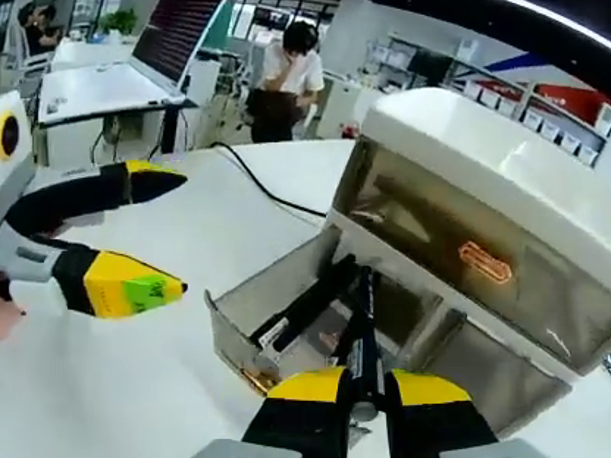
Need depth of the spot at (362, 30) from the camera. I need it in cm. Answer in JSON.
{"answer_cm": 486.6}
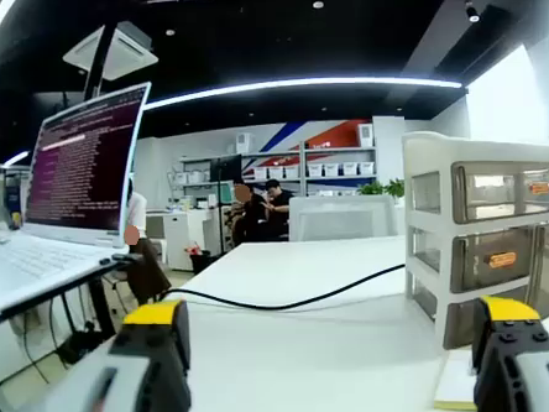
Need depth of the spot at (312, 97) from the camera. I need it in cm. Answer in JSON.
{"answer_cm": 447.5}
